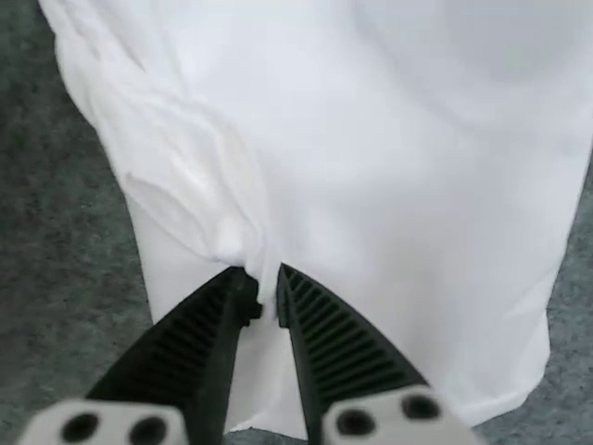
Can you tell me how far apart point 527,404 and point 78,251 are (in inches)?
7.66

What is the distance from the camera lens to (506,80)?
0.394 ft

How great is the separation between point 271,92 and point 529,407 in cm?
17.5

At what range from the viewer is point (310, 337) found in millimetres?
99

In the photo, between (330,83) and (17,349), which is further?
(17,349)

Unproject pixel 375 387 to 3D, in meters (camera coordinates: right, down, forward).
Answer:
(0.016, 0.033, 0.083)

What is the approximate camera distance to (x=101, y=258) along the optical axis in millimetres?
149

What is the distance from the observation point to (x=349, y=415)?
7.5 centimetres

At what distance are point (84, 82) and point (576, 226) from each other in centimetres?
16.1

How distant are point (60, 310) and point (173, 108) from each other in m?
0.09

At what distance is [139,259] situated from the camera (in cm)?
14.9

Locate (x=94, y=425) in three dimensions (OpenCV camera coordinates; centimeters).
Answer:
(-3.3, 3.5, 7.1)

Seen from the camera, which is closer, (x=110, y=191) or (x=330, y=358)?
(x=330, y=358)

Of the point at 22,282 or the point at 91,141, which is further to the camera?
the point at 22,282

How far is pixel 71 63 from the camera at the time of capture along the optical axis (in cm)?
11.2

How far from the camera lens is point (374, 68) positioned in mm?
118

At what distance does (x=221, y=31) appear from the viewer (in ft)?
0.37

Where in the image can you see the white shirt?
(371, 167)
